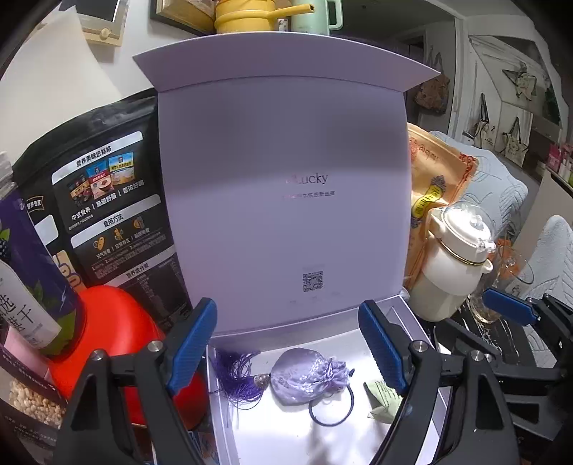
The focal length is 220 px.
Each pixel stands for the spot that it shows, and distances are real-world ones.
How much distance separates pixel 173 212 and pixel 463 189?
25.7 cm

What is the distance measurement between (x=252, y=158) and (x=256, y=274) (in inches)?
3.67

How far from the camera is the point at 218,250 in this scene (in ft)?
0.553

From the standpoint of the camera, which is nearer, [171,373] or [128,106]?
[171,373]

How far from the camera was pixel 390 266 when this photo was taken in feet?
0.691

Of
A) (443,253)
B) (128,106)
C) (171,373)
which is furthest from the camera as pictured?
(443,253)

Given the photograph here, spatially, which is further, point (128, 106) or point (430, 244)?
point (430, 244)

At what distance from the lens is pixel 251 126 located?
146 mm

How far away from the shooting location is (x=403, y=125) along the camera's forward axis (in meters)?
0.168

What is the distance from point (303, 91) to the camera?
0.143m

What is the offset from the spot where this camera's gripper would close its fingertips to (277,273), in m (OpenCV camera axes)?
(-0.007, -0.008, 0.054)

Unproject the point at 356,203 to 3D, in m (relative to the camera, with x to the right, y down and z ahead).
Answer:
(0.062, -0.033, 0.181)

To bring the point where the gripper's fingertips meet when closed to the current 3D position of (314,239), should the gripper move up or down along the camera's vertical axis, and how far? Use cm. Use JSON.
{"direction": "up", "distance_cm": 3.6}

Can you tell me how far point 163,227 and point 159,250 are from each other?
2.0 centimetres

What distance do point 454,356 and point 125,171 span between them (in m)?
0.227

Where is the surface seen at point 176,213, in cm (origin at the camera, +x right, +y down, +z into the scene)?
(-8.4, -2.2, 15.3)

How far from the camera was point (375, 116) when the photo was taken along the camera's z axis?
0.161 metres

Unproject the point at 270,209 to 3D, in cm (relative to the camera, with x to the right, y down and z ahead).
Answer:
(-1.2, -2.5, 16.7)

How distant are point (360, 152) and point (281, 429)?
0.273m

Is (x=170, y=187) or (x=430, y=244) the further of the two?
(x=430, y=244)

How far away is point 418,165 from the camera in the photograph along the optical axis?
0.637 feet

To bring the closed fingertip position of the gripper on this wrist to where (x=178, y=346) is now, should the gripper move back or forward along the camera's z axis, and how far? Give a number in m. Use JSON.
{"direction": "back", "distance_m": 0.056}

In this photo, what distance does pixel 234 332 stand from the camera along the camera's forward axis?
19.6cm

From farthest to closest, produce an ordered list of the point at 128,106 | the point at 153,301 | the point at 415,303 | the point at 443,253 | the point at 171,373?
1. the point at 415,303
2. the point at 443,253
3. the point at 153,301
4. the point at 128,106
5. the point at 171,373

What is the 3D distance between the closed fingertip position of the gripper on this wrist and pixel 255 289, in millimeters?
61

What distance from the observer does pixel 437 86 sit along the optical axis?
3.977ft

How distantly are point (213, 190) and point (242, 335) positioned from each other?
5.43 inches
